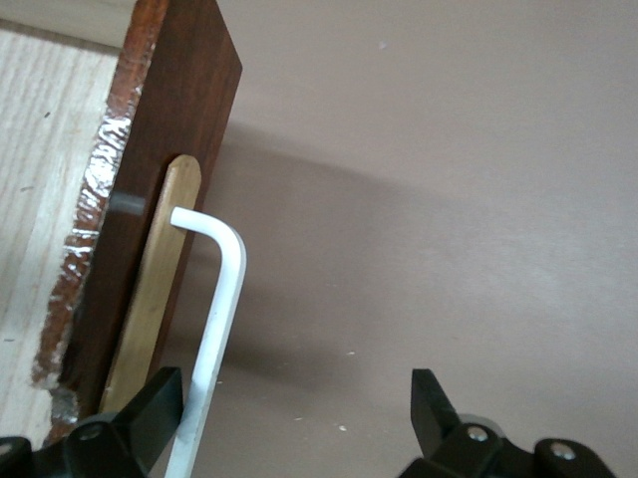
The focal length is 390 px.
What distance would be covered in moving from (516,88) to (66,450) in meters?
0.329

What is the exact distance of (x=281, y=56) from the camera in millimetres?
301

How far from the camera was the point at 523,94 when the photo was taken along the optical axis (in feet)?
0.937

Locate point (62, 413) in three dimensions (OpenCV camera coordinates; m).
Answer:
(-0.076, 0.050, 0.112)

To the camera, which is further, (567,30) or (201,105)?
(567,30)

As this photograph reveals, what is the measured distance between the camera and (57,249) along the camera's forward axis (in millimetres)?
178

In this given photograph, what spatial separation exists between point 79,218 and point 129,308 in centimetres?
3.8

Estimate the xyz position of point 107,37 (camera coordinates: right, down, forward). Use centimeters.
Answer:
(-9.7, -9.3, 17.3)

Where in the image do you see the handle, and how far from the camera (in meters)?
(214, 319), 0.134 meters

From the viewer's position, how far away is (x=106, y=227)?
0.103 m

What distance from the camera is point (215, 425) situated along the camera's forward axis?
0.284 meters

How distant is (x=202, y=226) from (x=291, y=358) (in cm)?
17.7

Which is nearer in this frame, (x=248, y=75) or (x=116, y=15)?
(x=116, y=15)

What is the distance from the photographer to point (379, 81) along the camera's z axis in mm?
294

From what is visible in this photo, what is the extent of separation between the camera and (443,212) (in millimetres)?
284

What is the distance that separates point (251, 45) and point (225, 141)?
0.264 ft

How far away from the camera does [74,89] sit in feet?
0.590

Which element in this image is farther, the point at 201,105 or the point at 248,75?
the point at 248,75
